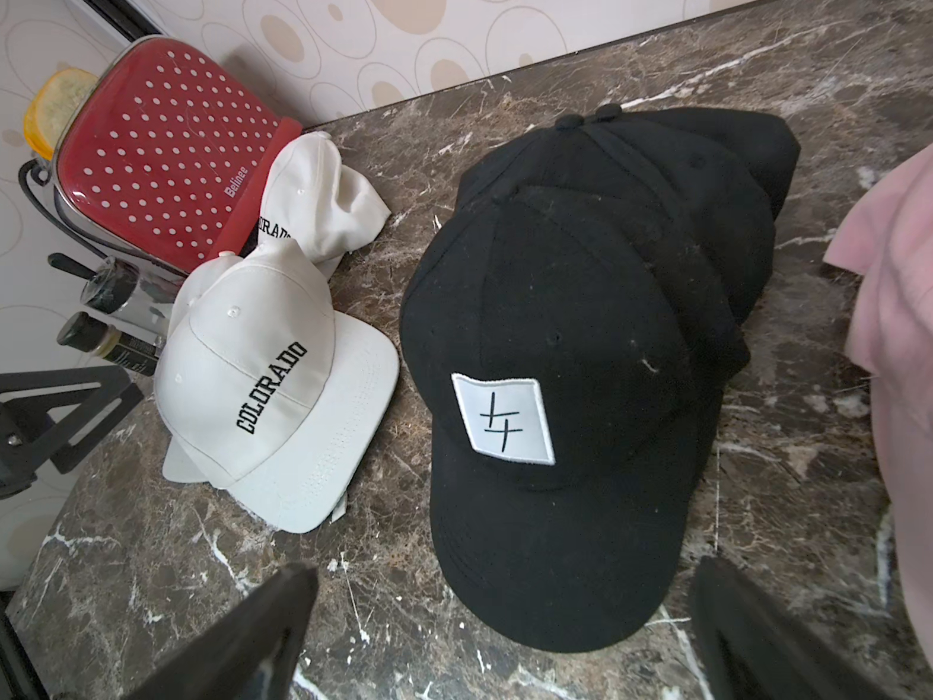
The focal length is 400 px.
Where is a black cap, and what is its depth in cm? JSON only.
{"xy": [575, 305], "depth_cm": 16.9}
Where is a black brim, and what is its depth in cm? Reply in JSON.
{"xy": [556, 562], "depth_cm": 21.2}
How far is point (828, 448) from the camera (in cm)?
19.9
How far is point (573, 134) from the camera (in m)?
0.21
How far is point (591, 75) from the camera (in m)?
0.39
